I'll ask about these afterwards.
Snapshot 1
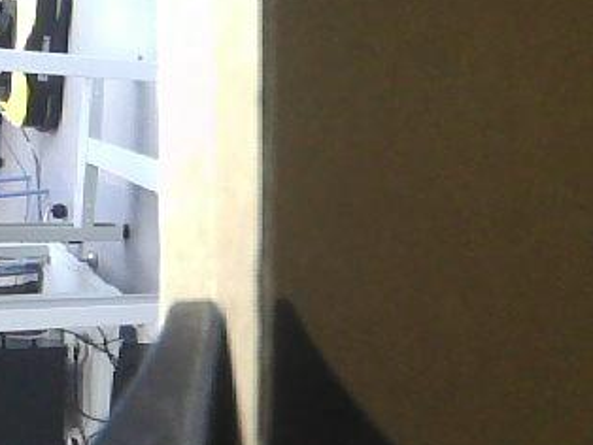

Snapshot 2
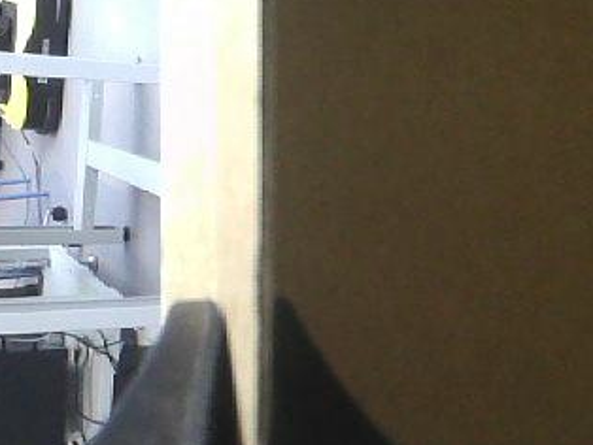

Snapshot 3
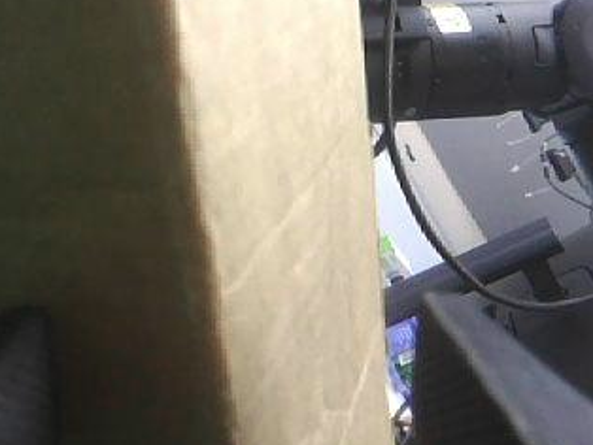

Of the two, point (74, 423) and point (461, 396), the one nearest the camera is point (461, 396).
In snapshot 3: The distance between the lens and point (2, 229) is 5 in.
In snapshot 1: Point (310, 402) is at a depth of 4 in.
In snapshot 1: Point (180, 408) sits 4 in from the camera.
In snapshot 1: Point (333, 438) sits 3 in from the camera.
